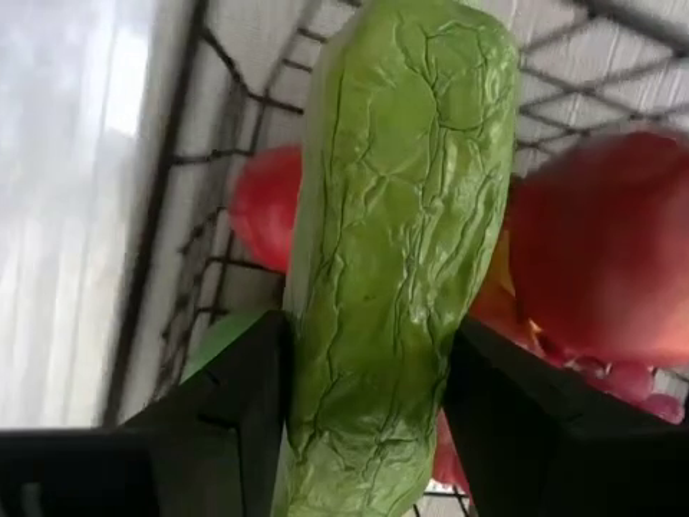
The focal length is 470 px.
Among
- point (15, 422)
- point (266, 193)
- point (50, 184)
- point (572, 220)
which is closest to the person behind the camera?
point (572, 220)

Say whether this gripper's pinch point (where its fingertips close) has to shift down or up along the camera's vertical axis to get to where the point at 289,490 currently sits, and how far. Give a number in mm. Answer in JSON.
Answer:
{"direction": "down", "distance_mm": 28}

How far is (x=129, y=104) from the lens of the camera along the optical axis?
19.2cm

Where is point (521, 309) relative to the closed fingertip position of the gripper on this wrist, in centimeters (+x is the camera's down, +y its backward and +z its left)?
(0.0, -5.4, -5.4)

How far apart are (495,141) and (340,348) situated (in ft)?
0.152

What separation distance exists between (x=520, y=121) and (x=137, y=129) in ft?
0.604

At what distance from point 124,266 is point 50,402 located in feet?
0.247

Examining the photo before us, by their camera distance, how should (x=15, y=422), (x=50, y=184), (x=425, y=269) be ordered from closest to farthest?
(x=425, y=269) < (x=50, y=184) < (x=15, y=422)

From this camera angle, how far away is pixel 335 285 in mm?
85

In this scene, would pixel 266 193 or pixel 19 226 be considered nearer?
pixel 266 193

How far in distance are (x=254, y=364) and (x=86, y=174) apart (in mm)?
160

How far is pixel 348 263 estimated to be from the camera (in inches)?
3.32

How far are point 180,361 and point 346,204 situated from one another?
0.572 feet

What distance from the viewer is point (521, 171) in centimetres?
24.7

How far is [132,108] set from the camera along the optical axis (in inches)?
7.60

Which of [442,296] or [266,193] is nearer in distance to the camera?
[442,296]

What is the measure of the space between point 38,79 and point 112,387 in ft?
0.457

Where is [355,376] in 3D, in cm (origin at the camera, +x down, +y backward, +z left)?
(2.2, -8.8, -0.2)

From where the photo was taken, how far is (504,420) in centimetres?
7.6

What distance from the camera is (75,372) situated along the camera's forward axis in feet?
0.700

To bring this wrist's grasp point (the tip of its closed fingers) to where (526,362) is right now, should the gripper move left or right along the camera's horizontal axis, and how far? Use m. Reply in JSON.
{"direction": "right", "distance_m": 0.024}

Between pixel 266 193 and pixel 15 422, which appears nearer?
pixel 266 193

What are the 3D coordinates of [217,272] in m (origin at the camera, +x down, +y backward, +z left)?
(0.006, -0.219, 0.060)

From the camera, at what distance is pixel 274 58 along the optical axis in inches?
7.98

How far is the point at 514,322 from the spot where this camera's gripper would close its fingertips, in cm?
7.7

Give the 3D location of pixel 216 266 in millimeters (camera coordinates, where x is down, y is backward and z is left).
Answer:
(4, -218, 60)

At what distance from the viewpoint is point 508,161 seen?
87 mm
